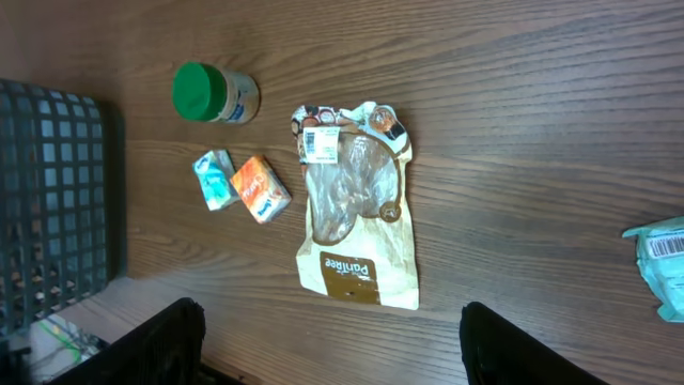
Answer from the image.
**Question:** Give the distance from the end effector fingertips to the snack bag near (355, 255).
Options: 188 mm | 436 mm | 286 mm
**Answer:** 286 mm

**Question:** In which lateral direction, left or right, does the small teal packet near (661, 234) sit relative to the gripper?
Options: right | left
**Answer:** right

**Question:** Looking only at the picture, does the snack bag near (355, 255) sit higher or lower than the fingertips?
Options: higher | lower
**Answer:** higher

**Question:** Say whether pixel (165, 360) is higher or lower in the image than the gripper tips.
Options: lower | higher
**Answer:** lower

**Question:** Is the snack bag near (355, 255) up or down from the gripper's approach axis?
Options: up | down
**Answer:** down

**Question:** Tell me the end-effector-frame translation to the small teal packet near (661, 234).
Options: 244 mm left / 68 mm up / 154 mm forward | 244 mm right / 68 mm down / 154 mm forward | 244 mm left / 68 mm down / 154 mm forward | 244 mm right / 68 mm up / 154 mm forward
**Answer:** 244 mm right / 68 mm down / 154 mm forward

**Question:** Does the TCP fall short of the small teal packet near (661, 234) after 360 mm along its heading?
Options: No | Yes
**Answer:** No

